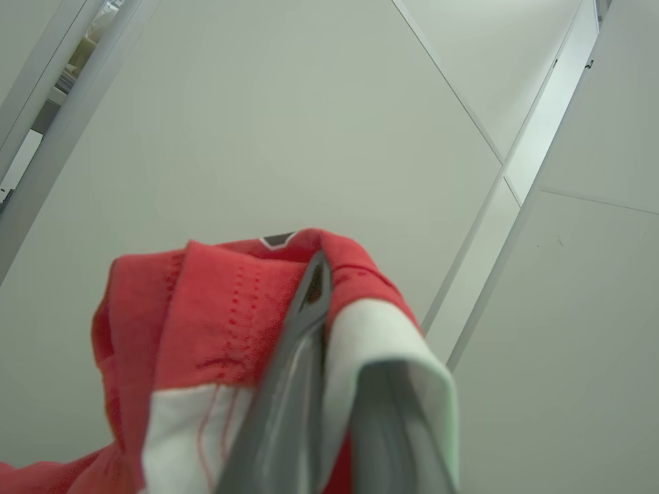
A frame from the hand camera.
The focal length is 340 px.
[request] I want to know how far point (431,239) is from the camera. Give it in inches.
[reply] 40.8 in
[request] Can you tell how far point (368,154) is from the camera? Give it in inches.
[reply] 29.8 in
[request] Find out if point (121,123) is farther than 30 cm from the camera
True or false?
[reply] true
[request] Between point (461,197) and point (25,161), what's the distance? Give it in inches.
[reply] 41.0 in
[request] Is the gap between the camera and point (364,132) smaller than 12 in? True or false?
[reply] false
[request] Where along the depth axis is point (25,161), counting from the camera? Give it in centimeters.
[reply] 41.5 cm
